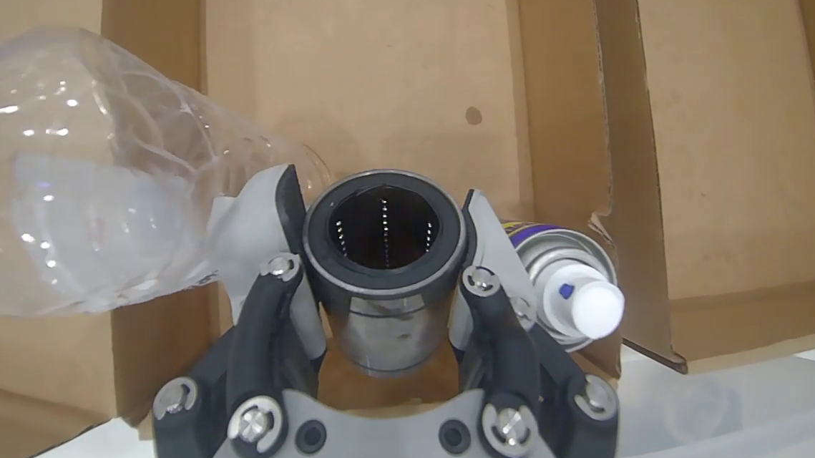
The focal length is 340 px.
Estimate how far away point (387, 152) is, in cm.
20.8
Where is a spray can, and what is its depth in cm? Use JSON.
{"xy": [575, 283], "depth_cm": 10.8}
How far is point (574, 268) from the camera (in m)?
0.113
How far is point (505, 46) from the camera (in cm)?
21.4
